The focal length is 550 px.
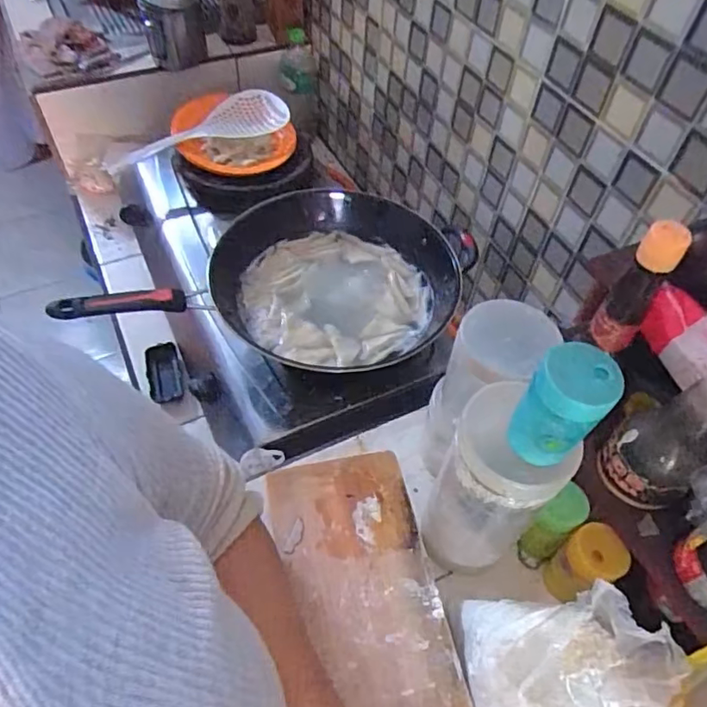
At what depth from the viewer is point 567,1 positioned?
606 mm

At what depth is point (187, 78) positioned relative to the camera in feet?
3.71

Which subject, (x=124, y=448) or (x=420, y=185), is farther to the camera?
(x=420, y=185)

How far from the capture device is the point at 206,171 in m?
0.98

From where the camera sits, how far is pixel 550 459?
14.87 inches

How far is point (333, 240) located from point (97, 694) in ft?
2.37

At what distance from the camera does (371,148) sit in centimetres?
113.7

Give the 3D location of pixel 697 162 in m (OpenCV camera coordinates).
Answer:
(0.328, -0.182, 0.528)

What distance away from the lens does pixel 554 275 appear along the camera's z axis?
29.87 inches

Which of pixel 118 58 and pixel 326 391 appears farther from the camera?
pixel 118 58

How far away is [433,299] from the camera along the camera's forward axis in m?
0.79

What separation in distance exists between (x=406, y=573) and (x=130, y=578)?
11.88 inches

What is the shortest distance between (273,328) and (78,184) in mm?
699

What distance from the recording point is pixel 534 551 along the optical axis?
0.57 metres

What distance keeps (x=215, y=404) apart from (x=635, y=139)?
621 millimetres

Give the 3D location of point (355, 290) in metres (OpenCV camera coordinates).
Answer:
(0.003, -0.093, 0.810)

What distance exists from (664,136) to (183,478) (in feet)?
1.79

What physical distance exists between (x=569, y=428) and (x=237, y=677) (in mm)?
233

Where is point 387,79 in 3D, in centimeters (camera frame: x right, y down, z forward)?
(6.1, -48.8, 98.7)

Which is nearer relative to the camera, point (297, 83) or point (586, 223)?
point (586, 223)

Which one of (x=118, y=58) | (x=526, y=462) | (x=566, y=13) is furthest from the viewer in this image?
(x=118, y=58)

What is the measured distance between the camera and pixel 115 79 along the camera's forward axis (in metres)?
1.09

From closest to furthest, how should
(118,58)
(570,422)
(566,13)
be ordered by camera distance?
(570,422)
(566,13)
(118,58)
